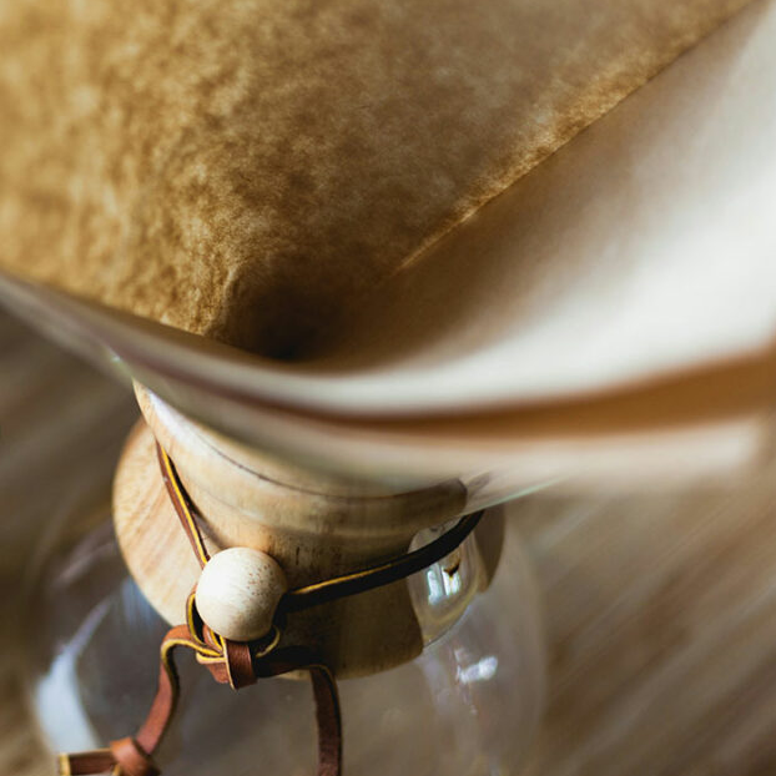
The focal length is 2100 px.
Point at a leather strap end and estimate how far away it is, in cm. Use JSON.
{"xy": [111, 762], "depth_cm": 53.3}
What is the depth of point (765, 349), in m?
0.374
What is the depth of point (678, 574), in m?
0.619
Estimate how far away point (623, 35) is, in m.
0.460
